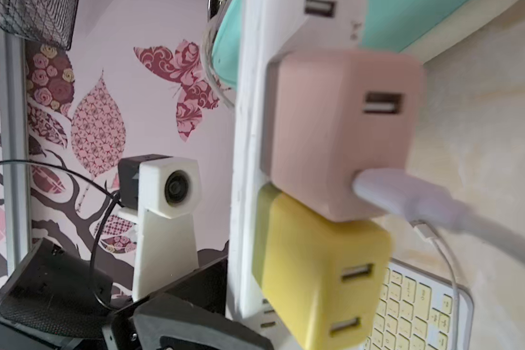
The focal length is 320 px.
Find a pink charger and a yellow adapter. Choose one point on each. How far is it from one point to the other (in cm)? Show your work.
Pink charger: pixel (348, 95), depth ~ 7.6 cm
Yellow adapter: pixel (319, 260), depth ~ 9.0 cm
Offset in the image plane ~ 3.9 cm
Depth offset = 9.0 - 7.6 = 1.4 cm
Total distance = sqrt(offset in the image plane**2 + depth offset**2) = sqrt(3.9**2 + 1.4**2) = 4.1 cm
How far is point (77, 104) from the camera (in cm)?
55.3
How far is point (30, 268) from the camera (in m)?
0.215
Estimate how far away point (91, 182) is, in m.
0.536
